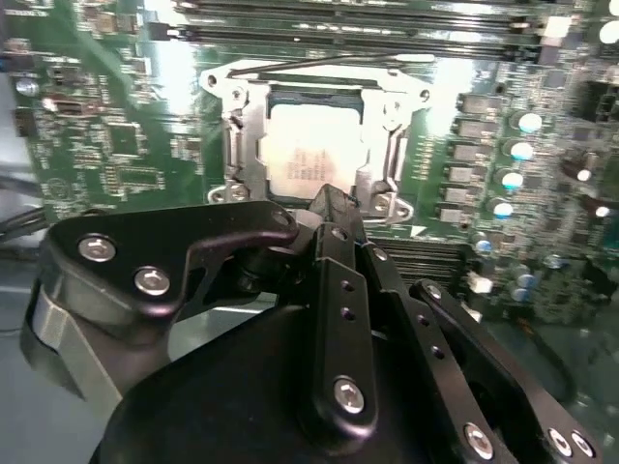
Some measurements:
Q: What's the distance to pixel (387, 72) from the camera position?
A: Approx. 6.5 inches.
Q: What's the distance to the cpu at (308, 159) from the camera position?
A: Approx. 7.0 inches.
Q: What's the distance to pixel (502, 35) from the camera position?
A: Approx. 6.1 inches.
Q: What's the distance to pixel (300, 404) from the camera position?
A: Approx. 2.5 inches.
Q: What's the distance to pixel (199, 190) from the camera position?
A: Approx. 7.8 inches.
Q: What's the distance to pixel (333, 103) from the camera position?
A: Approx. 6.6 inches.
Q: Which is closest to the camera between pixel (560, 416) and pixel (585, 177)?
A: Pixel (560, 416).
